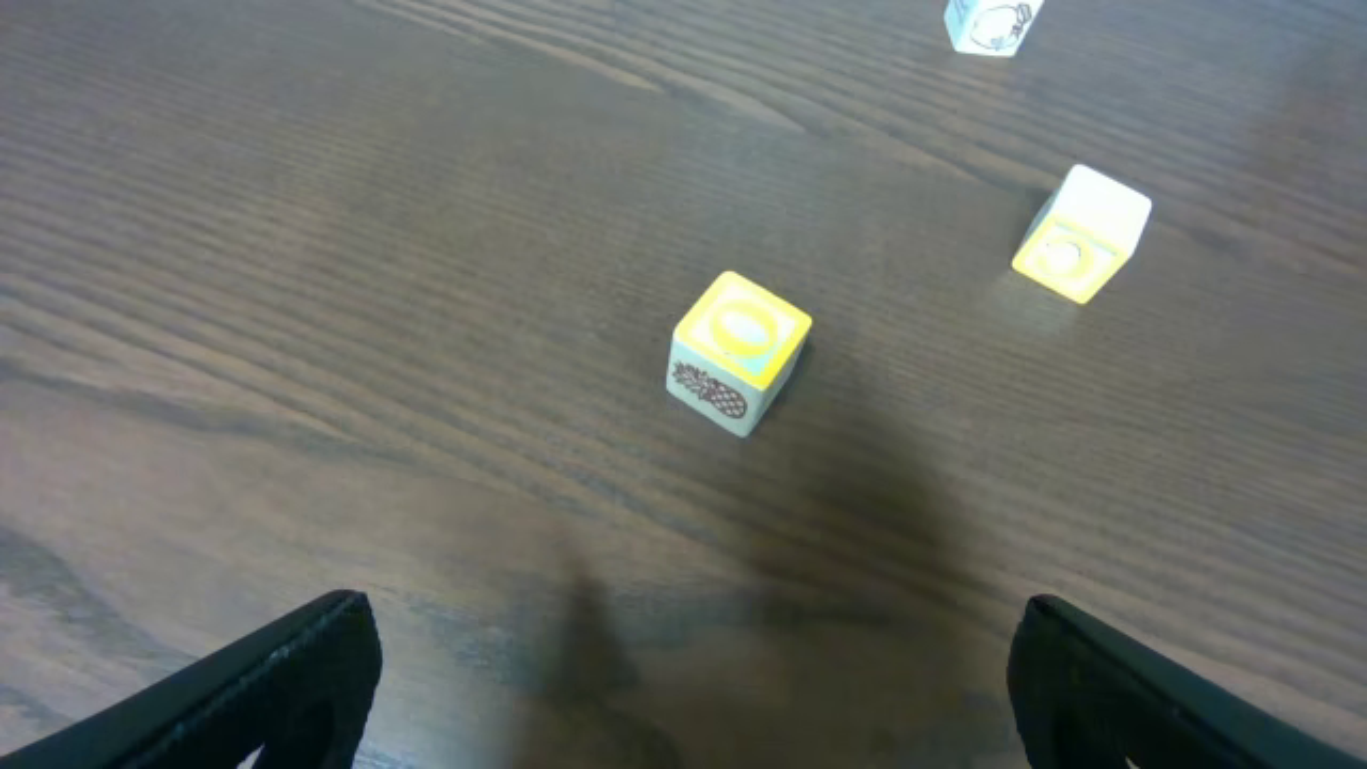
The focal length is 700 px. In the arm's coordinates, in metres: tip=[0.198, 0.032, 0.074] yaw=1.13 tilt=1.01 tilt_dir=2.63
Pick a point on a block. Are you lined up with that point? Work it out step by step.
Block: at (742, 330)
Spot straight below the gripper: (645, 707)
Offset right in the picture ≈ 0.021 m
Offset up in the picture ≈ 0.092 m
Picture right, in the arm's axes = (cos(yaw), sin(yaw)) = (cos(1.13), sin(1.13)) = (0.427, 0.904)
Picture up, in the arm's axes = (-sin(yaw), cos(yaw)) = (-0.904, 0.427)
Move = offset right · picture right + offset up · picture up = 0.021 · (0.427, 0.904) + 0.092 · (-0.904, 0.427) = (-0.074, 0.058) m
Goal = tip + move = (0.198, 0.032) + (-0.074, 0.058) = (0.124, 0.090) m
Distance to move = √((-0.074)² + 0.058²) = 0.094 m
Lined up (within 0.02 m)? 0.094 ≥ 0.02, so no
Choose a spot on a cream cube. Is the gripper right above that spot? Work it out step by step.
Cream cube: at (998, 39)
Spot straight below the gripper: (645, 707)
Offset right in the picture ≈ 0.150 m
Offset up in the picture ≈ 0.281 m
Picture right, in the arm's axes = (cos(yaw), sin(yaw)) = (cos(1.13), sin(1.13)) = (0.427, 0.904)
Picture up, in the arm's axes = (-sin(yaw), cos(yaw)) = (-0.904, 0.427)
Move = offset right · picture right + offset up · picture up = 0.150 · (0.427, 0.904) + 0.281 · (-0.904, 0.427) = (-0.190, 0.256) m
Goal = tip + move = (0.198, 0.032) + (-0.190, 0.256) = (0.008, 0.288) m
Distance to move = √((-0.190)² + 0.256²) = 0.319 m
Lined up (within 0.02 m)? 0.319 ≥ 0.02, so no
